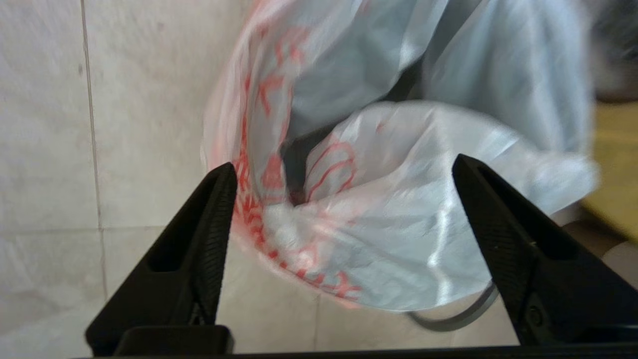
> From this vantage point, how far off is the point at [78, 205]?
~0.399 metres
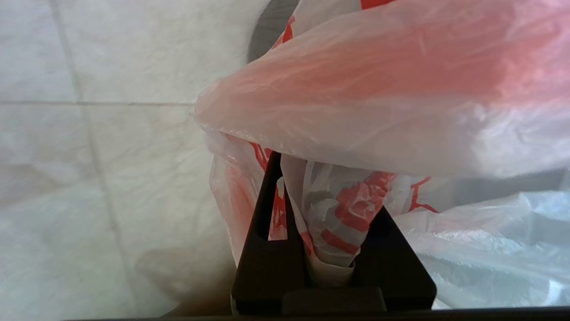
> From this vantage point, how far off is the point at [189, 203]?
~0.414 metres
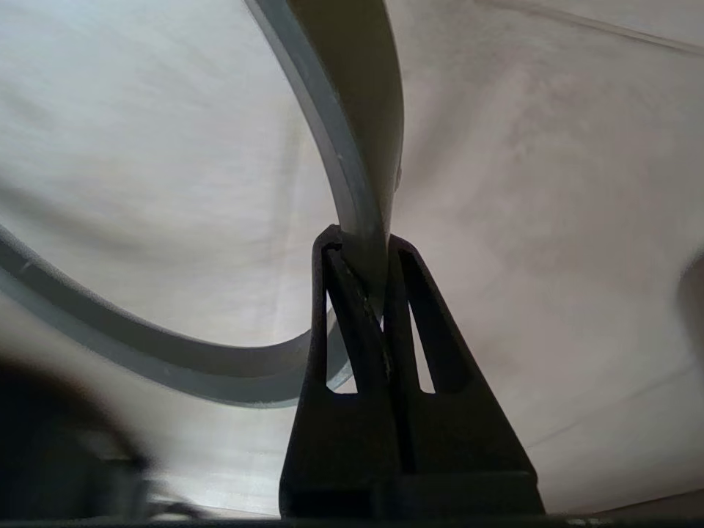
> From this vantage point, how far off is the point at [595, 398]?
~0.435 metres
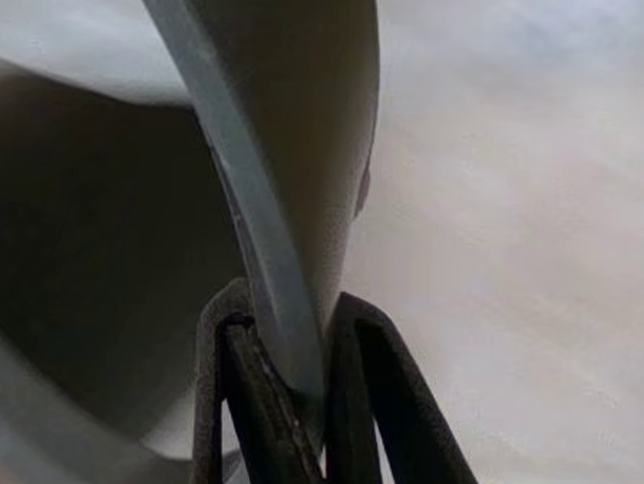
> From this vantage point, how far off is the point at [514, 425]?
~0.539 metres
